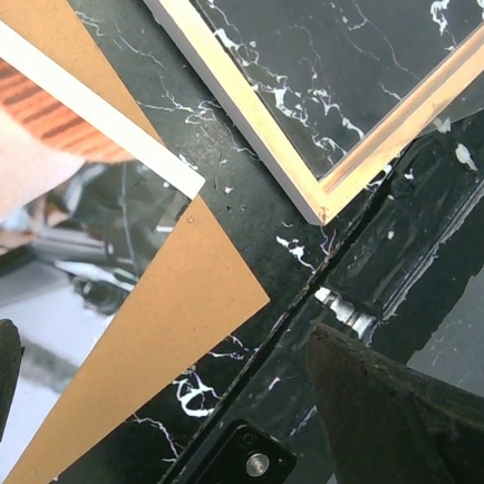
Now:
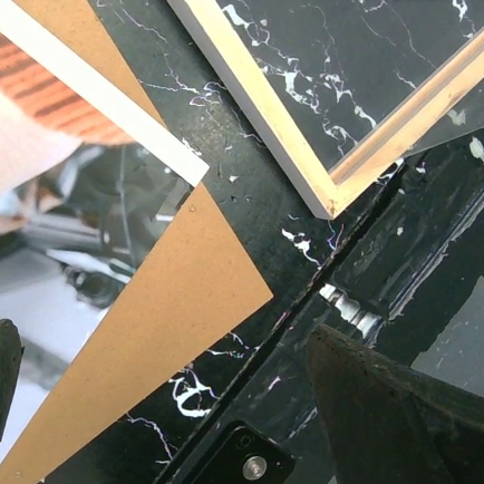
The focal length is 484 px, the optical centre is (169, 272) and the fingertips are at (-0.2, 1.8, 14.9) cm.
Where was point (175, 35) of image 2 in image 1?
[170, 59]
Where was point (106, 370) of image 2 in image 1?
[113, 373]
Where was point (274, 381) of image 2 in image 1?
[274, 381]
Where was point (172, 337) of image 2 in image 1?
[174, 340]
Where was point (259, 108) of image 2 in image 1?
[250, 123]
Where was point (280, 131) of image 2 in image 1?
[271, 143]
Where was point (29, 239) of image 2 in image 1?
[39, 252]
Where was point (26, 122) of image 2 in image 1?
[33, 144]
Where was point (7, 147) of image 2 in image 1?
[16, 168]
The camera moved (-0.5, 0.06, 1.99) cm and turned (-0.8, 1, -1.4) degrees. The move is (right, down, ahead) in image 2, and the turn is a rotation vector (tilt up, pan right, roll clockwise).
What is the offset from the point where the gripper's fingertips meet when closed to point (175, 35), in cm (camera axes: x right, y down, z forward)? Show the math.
Match in image 1: (170, 59)
Lens distortion: small
Corrected for the turn = (170, 59) rotated by (0.8, -1, 1.4) degrees = (167, 51)
Parallax in y = 51 − 35 = 16 px
Pixels from centre = 51 − 272 = -221 px
Depth = (focal length × move down − pixels from centre × move ahead) / parallax = (484 × 0.06 − (-221) × 1.99) / 16 = (29.04 − (-439.79)) / 16 = 468.83 / 16 = 29.3 cm
Right of the camera = (x − centre x) × depth / focal length = (175 − 169) × 29.3 / 484 = 0.4 cm
Down from the camera = (y − centre y) × depth / focal length = (35 − 272) × 29.3 / 484 = -14.3 cm
From the fingertips = (right, down, depth) − fingertips = (0.4, -14.3, 29.3) − (-0.2, 1.8, 14.9) = (0.6, -16.1, 14.4) cm
Between the fingers? no
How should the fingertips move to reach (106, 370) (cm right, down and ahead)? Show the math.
Match in image 1: (113, 373)
Lens distortion: small
Corrected for the turn = (113, 373) rotated by (0.8, -1, 1.4) degrees = (102, 365)
Parallax in y = 365 − 370 = -5 px, too small to triangulate
Estimated depth ≈ 31.4 cm
Right of the camera = (x − centre x) × depth / focal length = (106 − 169) × 31.4 / 484 = -4.1 cm
Down from the camera = (y − centre y) × depth / focal length = (370 − 272) × 31.4 / 484 = 6.4 cm
From the fingertips = (right, down, depth) − fingertips = (-4.1, 6.4, 31.4) − (-0.2, 1.8, 14.9) = (-3.9, 4.6, 16.5) cm
Between the fingers? no
